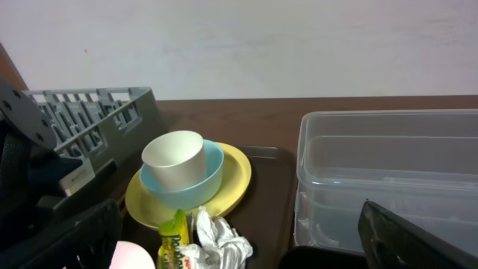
Identify the white cup and give its position relative to the camera as x, y, z in cm, using the axes x right, y down, z forward.
(-8.4, 3.0, 32.1)
